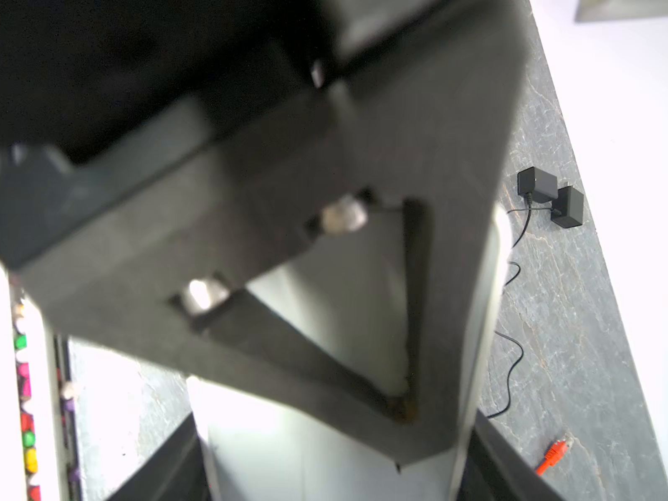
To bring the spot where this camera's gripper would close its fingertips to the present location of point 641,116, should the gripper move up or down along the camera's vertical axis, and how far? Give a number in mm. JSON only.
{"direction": "up", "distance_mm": 239}

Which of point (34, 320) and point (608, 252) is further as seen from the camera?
point (608, 252)

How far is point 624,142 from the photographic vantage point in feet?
1.462

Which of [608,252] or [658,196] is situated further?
[608,252]

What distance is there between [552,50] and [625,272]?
385 millimetres

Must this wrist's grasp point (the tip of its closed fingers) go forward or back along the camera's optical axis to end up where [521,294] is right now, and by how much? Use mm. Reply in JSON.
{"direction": "forward", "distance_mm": 294}

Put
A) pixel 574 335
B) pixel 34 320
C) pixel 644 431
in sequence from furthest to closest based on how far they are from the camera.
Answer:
1. pixel 644 431
2. pixel 574 335
3. pixel 34 320

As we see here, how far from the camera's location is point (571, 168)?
18.70 inches

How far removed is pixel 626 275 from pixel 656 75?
286 millimetres

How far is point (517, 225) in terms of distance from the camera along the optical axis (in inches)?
16.04

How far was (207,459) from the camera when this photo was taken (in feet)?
0.244

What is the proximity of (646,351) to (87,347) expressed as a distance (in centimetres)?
74.8

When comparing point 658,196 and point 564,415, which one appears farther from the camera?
point 658,196

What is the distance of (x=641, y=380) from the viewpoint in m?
0.476

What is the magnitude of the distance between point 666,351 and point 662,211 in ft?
0.683

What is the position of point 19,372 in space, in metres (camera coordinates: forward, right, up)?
(0.204, -0.226, -0.082)

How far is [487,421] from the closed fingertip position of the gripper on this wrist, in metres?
0.047

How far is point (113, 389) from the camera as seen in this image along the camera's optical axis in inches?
8.64

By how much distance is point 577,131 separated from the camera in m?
0.493

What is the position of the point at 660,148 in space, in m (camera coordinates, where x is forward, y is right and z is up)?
(0.415, 0.485, 0.143)

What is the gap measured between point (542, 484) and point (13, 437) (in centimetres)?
30.9

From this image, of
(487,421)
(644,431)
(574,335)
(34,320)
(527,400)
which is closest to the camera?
(487,421)

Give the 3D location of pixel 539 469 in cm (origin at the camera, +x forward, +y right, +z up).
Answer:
(35.4, 25.2, -25.1)

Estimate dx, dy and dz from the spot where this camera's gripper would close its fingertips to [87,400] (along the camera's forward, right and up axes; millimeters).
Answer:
(118, -183, -58)

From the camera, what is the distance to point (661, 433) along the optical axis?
0.464 m

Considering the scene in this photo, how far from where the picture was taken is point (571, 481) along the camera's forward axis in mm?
376

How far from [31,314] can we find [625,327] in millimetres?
768
